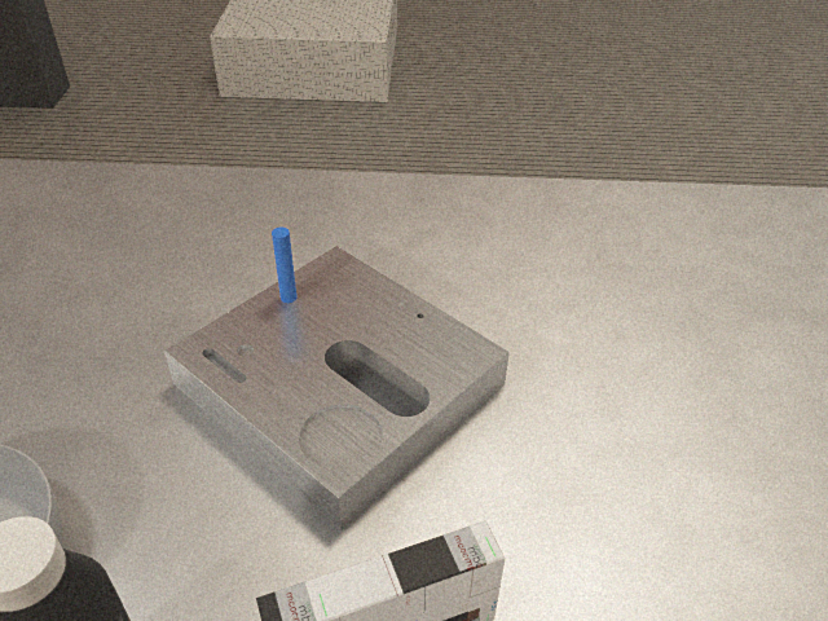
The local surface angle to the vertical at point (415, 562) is 90°.
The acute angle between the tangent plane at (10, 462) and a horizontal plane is 86°.
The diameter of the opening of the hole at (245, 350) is 0.4 inches.
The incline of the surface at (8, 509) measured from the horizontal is 0°.
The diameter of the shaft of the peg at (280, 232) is 0.4 inches.
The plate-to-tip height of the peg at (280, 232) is 2.2 inches.
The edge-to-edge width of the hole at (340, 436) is 1.9 inches.
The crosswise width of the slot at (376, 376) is 1.1 inches.
